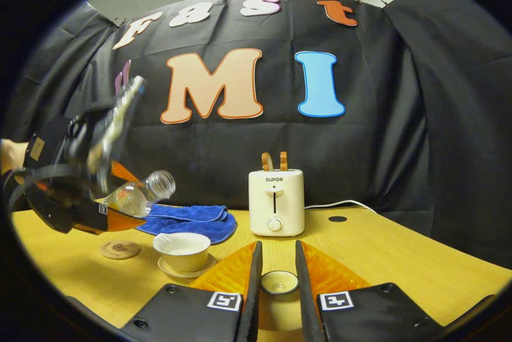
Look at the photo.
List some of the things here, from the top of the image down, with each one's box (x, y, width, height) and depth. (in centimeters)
1. orange letter: [161, 48, 102, 76]; 60.2 cm
2. blue letter: [295, 52, 50, 65]; 62.3 cm
3. cream toaster: [248, 152, 57, 85]; 40.5 cm
4. blue towel: [136, 204, 101, 40]; 46.8 cm
5. white bowl: [153, 232, 57, 40]; 22.8 cm

